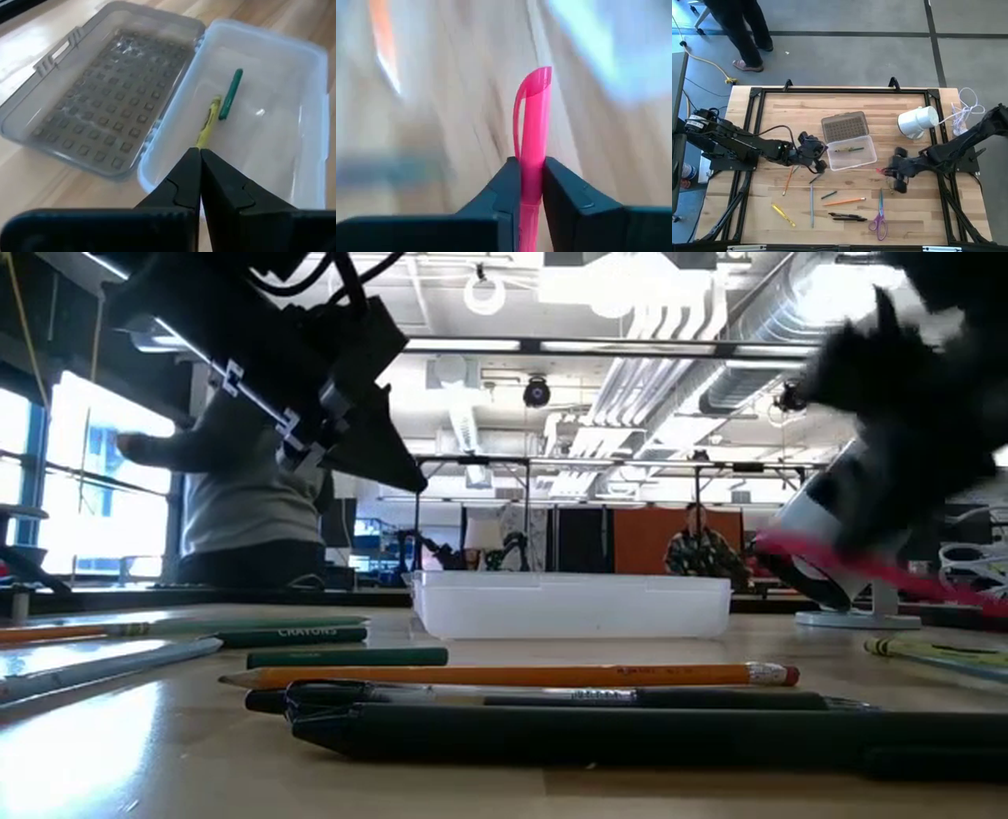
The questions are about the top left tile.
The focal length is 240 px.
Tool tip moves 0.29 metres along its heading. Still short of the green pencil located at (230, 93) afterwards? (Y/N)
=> N
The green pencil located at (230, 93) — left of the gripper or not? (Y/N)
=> N
